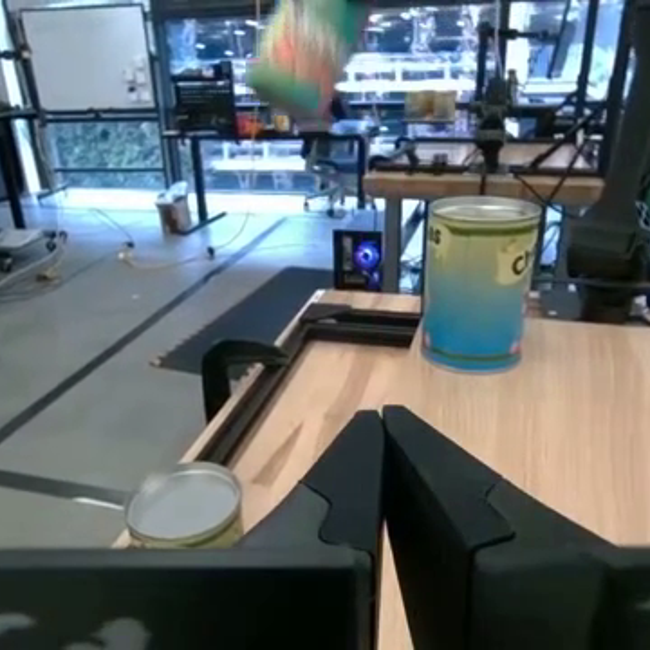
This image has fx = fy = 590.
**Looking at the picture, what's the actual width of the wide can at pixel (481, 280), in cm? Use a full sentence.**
A grasp on the wide can at pixel (481, 280) requires a jaw opening of about 6.2 cm.

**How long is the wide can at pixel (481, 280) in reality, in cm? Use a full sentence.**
Along its longest axis, the wide can at pixel (481, 280) measures 10.9 cm.

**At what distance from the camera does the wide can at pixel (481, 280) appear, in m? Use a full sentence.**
The z-distance from the camera to the wide can at pixel (481, 280) is 0.344 m.

